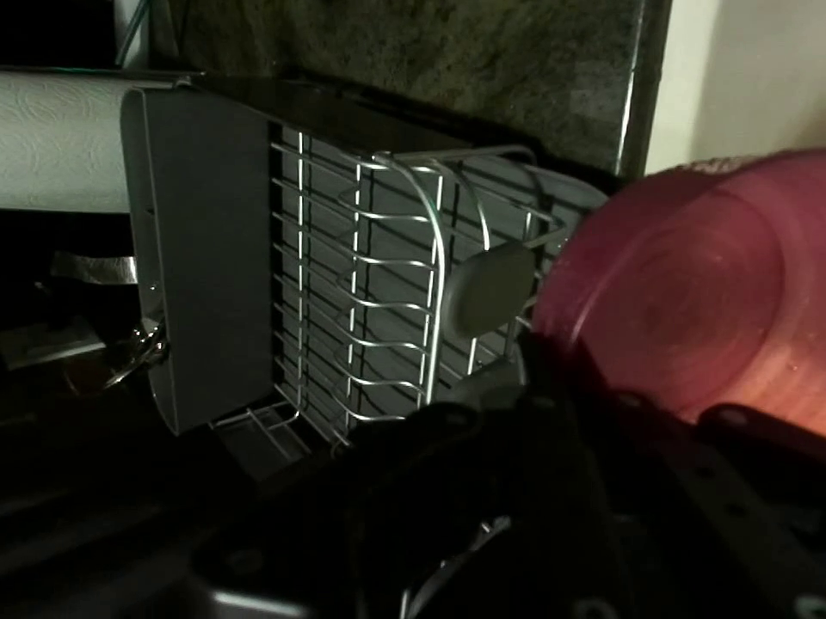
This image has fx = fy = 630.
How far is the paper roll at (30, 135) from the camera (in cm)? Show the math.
Real span ≈ 13.2 cm
Edges: (27, 209), (34, 73)
Span in pixels = √((34 - 27)² + (209 - 73)²) = 136 px
Distance = focal length × real span / span in pixels = 630 × 13.2 / 136 = 61.1 cm
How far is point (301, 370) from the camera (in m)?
0.601
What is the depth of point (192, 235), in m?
0.524
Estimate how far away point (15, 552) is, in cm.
44.8
